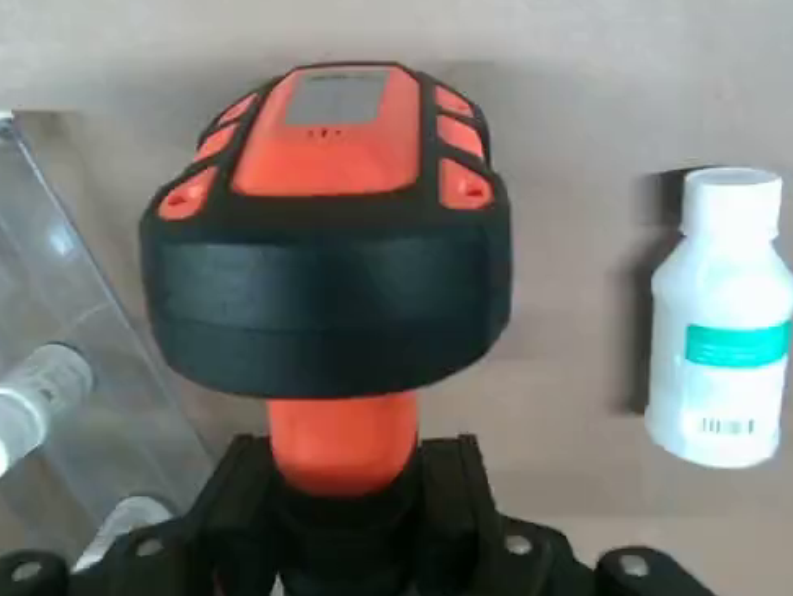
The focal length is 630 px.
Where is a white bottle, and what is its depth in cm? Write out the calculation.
Position in the image: (723, 314)
Endpoints: (717, 467), (731, 169)
Size in pixels = √((731 − 717)² + (467 − 169)²) = 298 px
Actual size ≈ 10.2 cm
Depth = focal length × actual size / size in pixels = 630 × 10.2 / 298 = 21.6 cm
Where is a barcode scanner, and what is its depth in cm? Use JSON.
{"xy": [328, 239], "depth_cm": 8.1}
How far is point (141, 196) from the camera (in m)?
0.248
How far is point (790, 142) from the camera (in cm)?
22.1
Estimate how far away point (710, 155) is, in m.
0.225
